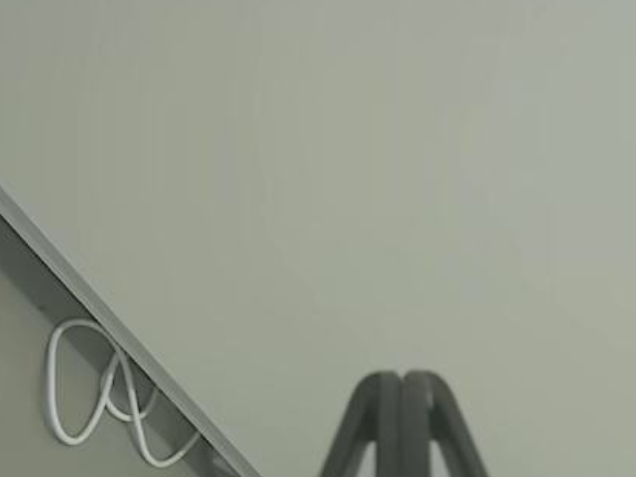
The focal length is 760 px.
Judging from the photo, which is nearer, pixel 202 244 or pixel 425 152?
pixel 425 152

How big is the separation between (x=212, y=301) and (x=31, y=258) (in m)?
0.219

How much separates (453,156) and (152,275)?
31.2 cm

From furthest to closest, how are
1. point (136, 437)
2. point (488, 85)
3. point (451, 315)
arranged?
point (136, 437) → point (451, 315) → point (488, 85)

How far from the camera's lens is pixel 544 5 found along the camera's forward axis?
0.594 meters

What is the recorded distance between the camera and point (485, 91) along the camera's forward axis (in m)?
0.628

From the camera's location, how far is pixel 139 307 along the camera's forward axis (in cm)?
77.7

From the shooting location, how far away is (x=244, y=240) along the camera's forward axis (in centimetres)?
72.3

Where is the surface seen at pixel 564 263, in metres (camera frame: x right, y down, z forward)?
(0.228, 0.021, 0.678)

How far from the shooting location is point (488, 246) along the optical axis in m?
0.683

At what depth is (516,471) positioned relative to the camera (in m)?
0.789

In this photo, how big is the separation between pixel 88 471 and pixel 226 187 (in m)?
0.317

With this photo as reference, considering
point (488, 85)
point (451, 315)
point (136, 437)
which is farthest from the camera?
point (136, 437)

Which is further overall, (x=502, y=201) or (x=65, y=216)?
(x=65, y=216)

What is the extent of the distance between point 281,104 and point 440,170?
145 millimetres

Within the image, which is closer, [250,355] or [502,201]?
[502,201]

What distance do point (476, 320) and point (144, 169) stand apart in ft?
1.098

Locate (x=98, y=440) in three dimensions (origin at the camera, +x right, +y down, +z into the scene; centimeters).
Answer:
(-22.4, 20.9, 79.1)

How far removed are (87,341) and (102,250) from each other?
14.4 cm

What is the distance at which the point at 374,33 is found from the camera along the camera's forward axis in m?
0.626

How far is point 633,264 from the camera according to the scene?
66.6 cm

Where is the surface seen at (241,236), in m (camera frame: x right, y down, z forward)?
(-0.068, 0.000, 0.722)

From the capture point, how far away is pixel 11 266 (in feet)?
2.688
